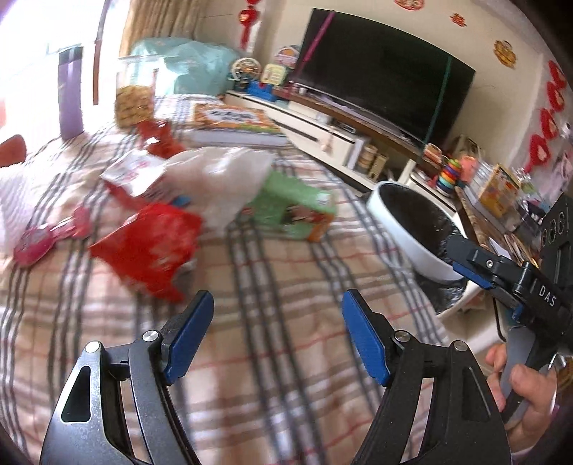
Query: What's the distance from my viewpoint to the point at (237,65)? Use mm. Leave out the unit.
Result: 1423
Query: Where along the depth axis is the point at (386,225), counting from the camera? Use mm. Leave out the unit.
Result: 247
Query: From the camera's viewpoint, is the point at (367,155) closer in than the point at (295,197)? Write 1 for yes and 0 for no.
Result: 0
